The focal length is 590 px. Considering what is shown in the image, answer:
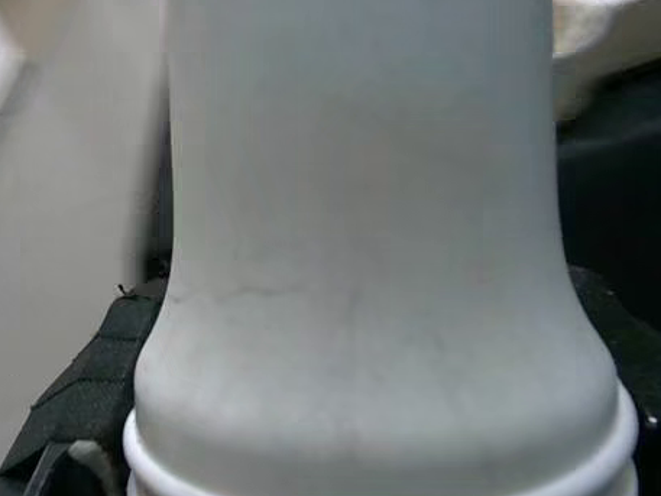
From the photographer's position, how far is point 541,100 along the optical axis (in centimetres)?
6.2

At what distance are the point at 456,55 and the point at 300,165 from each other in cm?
1.9

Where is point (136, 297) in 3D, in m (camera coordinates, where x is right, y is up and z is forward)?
(-0.027, -0.007, 0.081)

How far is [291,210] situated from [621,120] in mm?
185

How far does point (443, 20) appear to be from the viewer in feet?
0.183

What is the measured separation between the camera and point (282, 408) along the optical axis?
0.183 feet

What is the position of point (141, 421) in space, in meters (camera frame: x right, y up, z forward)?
(-0.020, -0.018, 0.061)

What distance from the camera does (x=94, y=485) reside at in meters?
0.061

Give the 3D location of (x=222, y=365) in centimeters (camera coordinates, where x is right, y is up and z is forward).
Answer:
(-1.1, -1.1, 5.7)

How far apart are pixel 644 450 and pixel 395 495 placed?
2.7 cm

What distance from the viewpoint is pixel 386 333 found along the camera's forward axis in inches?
2.23

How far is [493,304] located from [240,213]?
26mm

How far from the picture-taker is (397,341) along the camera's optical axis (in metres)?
0.057

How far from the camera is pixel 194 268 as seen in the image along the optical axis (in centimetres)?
6.0

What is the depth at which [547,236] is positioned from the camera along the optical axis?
0.201 feet

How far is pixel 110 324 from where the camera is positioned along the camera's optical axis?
0.074 metres

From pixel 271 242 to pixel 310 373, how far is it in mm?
13

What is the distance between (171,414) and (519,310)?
36 millimetres
